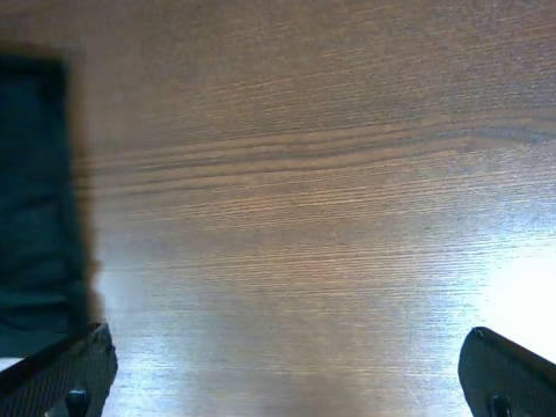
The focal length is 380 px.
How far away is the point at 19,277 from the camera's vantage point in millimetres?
373

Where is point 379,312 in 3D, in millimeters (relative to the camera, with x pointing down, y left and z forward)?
(84, -83, 304)

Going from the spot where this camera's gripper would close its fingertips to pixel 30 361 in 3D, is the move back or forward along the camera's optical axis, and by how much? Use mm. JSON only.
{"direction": "back", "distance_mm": 24}

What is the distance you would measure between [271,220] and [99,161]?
0.162 metres

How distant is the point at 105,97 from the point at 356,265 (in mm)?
250

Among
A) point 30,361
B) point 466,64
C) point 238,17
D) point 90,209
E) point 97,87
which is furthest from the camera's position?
point 90,209

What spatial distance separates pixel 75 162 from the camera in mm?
338

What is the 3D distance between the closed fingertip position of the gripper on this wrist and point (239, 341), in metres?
0.263

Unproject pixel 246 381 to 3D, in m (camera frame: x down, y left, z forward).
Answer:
(0.161, 0.029, 0.349)

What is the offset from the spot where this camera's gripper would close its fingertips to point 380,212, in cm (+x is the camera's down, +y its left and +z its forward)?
(-3.1, -7.6, 19.1)

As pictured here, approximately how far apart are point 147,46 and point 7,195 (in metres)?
0.198

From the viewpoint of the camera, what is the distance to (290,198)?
300 millimetres

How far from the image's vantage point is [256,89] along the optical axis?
28.7 cm

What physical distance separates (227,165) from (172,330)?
6.64 inches

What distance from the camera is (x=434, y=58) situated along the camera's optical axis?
10.01 inches

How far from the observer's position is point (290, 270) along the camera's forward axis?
314mm

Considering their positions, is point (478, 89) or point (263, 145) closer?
point (478, 89)

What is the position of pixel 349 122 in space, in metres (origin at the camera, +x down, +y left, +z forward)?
(-0.064, -0.053, 0.277)

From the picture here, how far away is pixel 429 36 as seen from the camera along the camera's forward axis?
252 millimetres

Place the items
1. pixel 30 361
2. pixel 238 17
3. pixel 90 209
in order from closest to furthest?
pixel 30 361 < pixel 238 17 < pixel 90 209

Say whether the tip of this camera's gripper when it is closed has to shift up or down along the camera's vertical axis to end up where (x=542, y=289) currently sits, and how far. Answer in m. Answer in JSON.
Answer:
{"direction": "down", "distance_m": 0.025}

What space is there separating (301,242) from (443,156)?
12.5cm

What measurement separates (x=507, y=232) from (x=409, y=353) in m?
0.124

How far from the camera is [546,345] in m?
0.280

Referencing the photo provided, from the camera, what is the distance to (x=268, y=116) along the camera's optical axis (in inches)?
11.40

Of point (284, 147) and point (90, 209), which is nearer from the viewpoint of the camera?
point (284, 147)

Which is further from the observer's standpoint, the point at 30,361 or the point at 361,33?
the point at 361,33
